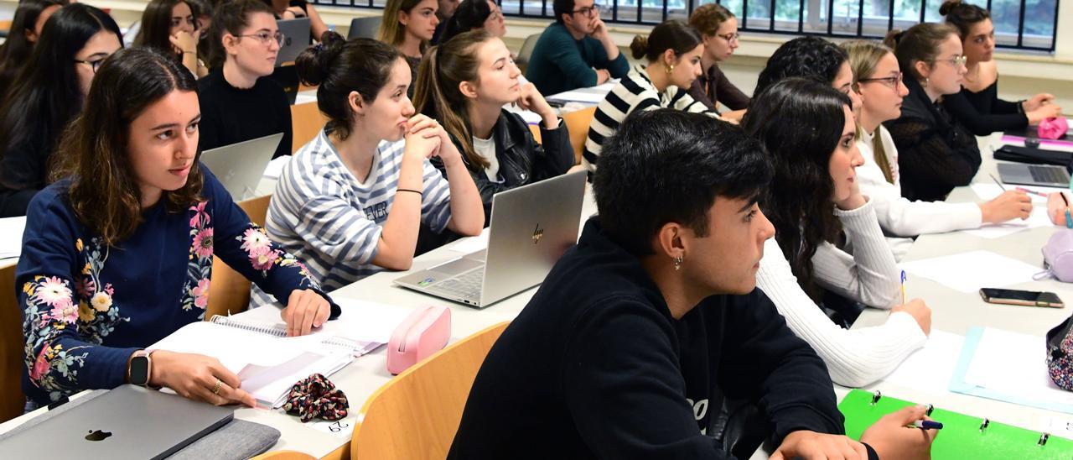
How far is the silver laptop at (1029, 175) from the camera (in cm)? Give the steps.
Opposite edges: (997, 172), (1070, 177)
Real size across the view ≈ 25.4 cm
Size in pixels = √((1070 − 997)² + (177 − 172)²) = 73 px
Focal length ≈ 1020 px
Depth = focal length × real size ÷ size in pixels = 1020 × 25.4 ÷ 73 = 354.9 cm
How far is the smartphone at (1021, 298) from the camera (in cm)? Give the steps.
Opposite edges: (980, 295), (1062, 300)
Real size across the view ≈ 17.5 cm
Size in pixels = √((1062 − 980)² + (300 − 295)²) = 82 px
Depth = focal length × real size ÷ size in pixels = 1020 × 17.5 ÷ 82 = 217.7 cm
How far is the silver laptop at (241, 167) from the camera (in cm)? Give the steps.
Opposite edges: (199, 157), (282, 137)
Real size across the view ≈ 23.2 cm
Size in pixels = √((282 − 199)² + (157 − 137)²) = 85 px
Depth = focal length × real size ÷ size in pixels = 1020 × 23.2 ÷ 85 = 278.4 cm
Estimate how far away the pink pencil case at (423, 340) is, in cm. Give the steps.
Opposite edges: (386, 354), (451, 317)
Real size across the view ≈ 12.9 cm
Size in pixels = √((451 − 386)² + (354 − 317)²) = 75 px
Depth = focal length × real size ÷ size in pixels = 1020 × 12.9 ÷ 75 = 175.4 cm
